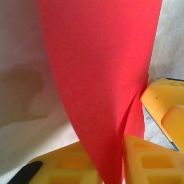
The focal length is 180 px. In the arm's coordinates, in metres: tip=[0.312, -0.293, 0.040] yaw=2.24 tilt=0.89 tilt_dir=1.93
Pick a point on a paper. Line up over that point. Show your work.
Paper: pixel (103, 44)
Where the gripper would land: (115, 143)
Error right in the picture: about 0.013 m (measured in the arm's xy plane; from this camera angle, the point appears left of the landing spot)
Error up in the picture: about 0.046 m
Picture right, in the arm's axes = (cos(yaw), sin(yaw)) = (cos(2.24), sin(2.24)) = (-0.620, 0.784)
Picture up, in the arm's axes = (-sin(yaw), cos(yaw)) = (-0.784, -0.620)
Move = error right * picture right + error up * picture up = 0.013 * (-0.620, 0.784) + 0.046 * (-0.784, -0.620) = (-0.044, -0.018) m
Goal = tip + move = (0.312, -0.293) + (-0.044, -0.018) = (0.268, -0.311) m
Length of the move = sqrt((-0.044)^2 + (-0.018)^2) = 0.048 m
Lined up already (within 0.02 m)? 0.048 >= 0.02, so no
